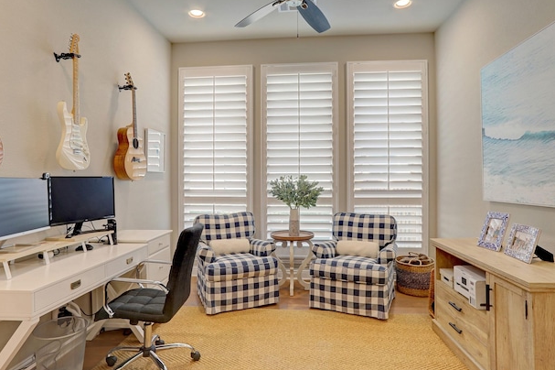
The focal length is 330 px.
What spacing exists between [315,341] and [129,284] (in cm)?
158

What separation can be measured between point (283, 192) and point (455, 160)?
1922mm

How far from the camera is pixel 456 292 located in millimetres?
2389

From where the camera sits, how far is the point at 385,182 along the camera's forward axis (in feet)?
13.4

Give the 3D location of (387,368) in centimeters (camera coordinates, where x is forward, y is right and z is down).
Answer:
(223, 75, 125)

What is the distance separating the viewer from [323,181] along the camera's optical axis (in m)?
4.18

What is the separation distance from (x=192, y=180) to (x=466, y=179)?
3.23 m

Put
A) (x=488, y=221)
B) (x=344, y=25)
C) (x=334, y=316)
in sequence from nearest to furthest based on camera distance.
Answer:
1. (x=488, y=221)
2. (x=334, y=316)
3. (x=344, y=25)

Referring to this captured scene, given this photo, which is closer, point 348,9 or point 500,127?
point 500,127

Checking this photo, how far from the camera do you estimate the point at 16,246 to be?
1.92 metres

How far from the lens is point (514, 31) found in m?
2.53

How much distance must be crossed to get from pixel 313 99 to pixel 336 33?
87cm

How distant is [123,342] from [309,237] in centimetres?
204

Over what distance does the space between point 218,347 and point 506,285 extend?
77.8 inches

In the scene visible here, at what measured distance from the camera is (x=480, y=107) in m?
3.01

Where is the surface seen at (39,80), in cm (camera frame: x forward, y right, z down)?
(220, -162, -71)

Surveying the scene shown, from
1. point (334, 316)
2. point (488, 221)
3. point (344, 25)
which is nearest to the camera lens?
point (488, 221)

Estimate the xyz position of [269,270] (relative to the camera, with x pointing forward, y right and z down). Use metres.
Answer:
(3.28, -0.08, 0.86)

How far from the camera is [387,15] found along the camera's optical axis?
3658 mm

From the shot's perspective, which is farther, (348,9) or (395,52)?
(395,52)

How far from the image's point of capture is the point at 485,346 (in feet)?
6.63

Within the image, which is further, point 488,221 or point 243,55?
point 243,55

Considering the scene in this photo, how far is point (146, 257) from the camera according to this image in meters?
2.59
